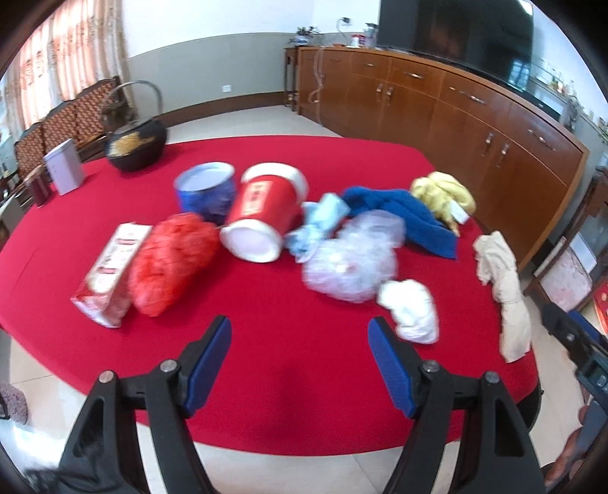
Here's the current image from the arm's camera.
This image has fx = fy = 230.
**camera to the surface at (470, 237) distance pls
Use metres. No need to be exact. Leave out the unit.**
0.26

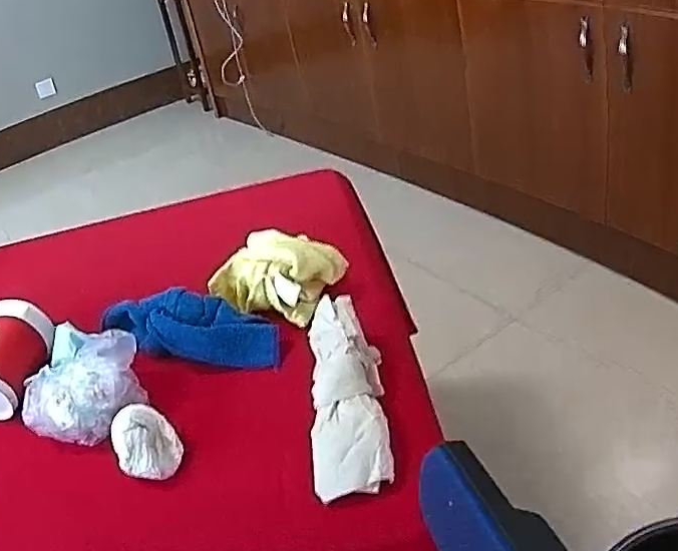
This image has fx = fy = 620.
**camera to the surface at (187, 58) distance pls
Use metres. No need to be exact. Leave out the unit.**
2.83

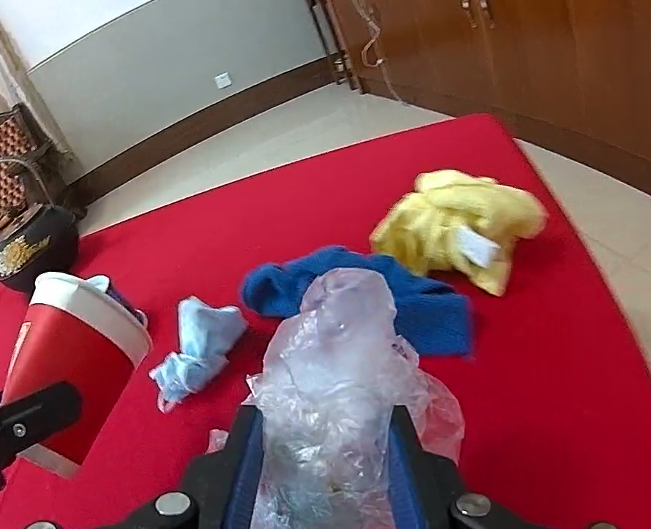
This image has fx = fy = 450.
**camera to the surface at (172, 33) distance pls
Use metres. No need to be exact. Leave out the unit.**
2.34

